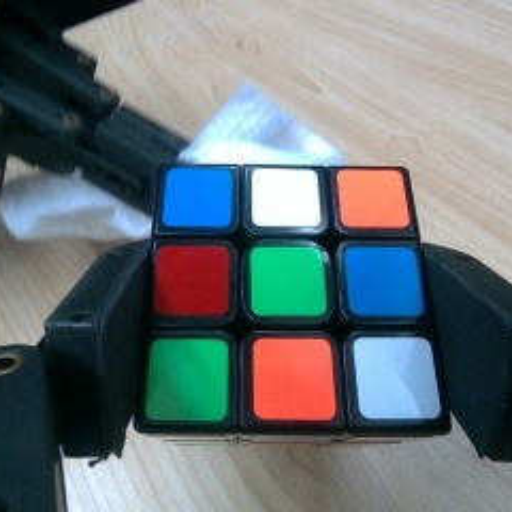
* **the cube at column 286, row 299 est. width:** 48mm
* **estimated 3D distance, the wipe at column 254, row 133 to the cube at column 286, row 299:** 84mm
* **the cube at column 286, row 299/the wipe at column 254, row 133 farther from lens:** the wipe
